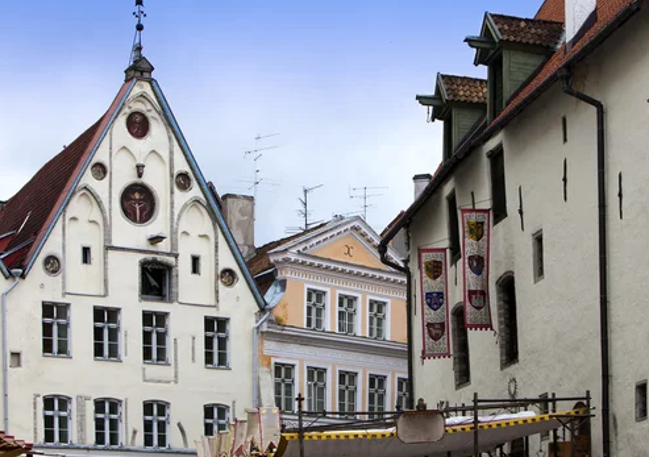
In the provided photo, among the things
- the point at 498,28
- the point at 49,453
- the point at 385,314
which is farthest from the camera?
the point at 385,314

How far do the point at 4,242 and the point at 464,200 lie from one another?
18.4 metres

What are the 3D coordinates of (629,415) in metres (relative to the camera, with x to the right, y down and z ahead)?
(4.29, 2.63, 24.49)

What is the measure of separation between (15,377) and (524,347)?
17.7 meters

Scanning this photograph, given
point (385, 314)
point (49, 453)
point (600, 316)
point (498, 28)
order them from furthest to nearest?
point (385, 314) → point (49, 453) → point (498, 28) → point (600, 316)

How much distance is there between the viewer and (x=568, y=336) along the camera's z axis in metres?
27.1

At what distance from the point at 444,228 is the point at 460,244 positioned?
4.08ft

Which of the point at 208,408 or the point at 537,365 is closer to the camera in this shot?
the point at 537,365

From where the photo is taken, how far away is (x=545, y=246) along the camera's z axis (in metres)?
28.1

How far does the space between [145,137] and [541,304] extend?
2012 cm

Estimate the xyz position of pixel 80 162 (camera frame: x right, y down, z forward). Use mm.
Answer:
(-6315, -1707, 45164)

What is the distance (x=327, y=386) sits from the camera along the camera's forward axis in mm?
48636

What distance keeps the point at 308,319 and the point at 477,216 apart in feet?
60.6

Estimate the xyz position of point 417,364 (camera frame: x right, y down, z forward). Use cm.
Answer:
(199, 288, 3702)

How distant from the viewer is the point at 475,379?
32.4 metres

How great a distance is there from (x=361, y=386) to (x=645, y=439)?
25812 millimetres

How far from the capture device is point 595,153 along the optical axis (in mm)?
26102

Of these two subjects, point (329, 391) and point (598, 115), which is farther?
point (329, 391)

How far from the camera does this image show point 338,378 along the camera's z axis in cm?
4904

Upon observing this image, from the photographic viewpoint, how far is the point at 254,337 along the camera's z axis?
47.4 m

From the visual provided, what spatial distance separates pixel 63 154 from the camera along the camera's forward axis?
48.8 metres

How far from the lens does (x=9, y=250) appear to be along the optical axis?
46.3m
